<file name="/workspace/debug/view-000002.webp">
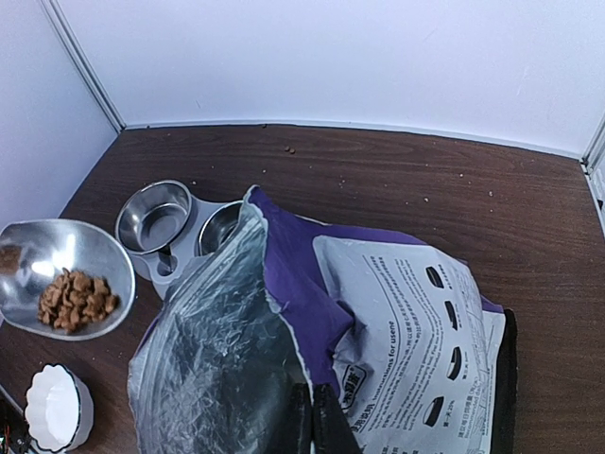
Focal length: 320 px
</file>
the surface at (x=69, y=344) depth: 16 in
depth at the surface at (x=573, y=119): 17 in
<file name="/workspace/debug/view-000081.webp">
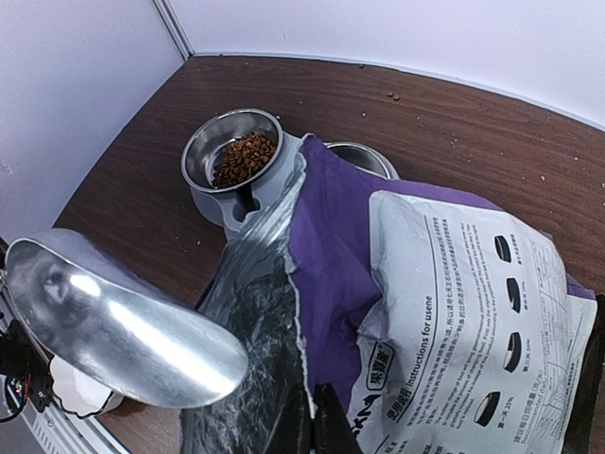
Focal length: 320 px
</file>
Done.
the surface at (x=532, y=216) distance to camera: 13 in
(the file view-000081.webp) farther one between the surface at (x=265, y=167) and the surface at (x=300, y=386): the surface at (x=265, y=167)
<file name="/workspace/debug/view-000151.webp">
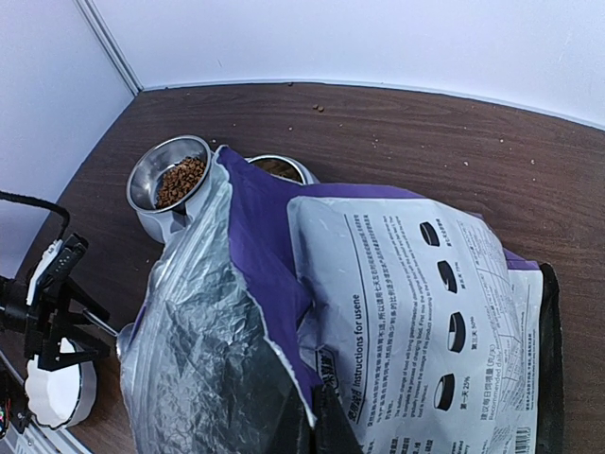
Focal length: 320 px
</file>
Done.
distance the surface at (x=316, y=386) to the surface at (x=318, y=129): 18 in
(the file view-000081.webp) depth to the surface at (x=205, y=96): 23 in
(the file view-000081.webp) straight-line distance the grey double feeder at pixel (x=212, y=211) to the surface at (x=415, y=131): 12 in
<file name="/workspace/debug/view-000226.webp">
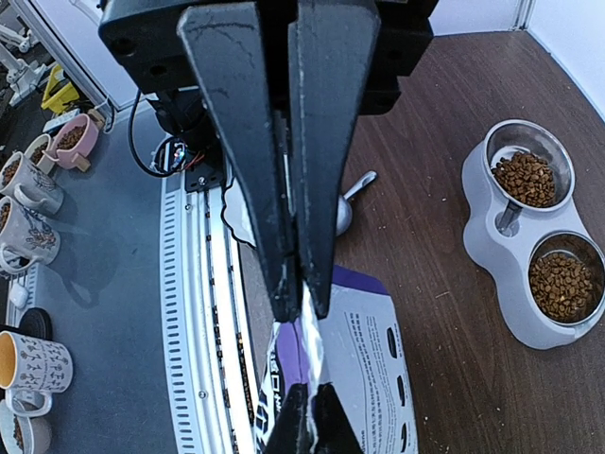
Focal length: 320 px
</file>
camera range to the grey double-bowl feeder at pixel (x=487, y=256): 14 in
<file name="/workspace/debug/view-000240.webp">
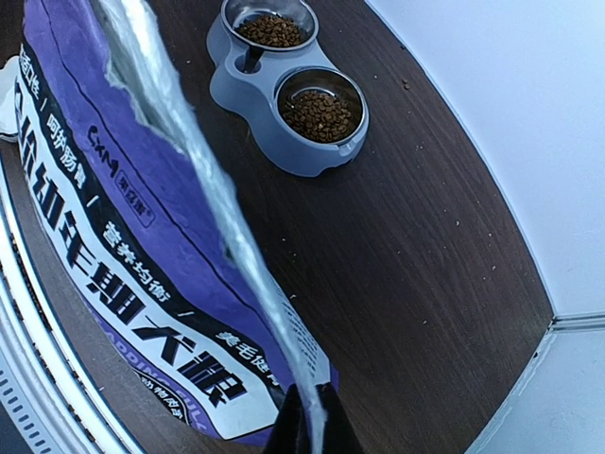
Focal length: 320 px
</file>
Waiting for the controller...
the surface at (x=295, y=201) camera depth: 15 in
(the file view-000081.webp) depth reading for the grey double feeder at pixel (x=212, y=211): 16 in
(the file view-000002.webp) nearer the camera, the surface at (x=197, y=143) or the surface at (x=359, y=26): the surface at (x=359, y=26)
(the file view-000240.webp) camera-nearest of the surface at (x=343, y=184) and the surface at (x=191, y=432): the surface at (x=191, y=432)
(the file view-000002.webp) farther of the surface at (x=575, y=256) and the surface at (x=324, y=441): the surface at (x=575, y=256)
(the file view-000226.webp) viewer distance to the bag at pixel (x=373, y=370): 5 in
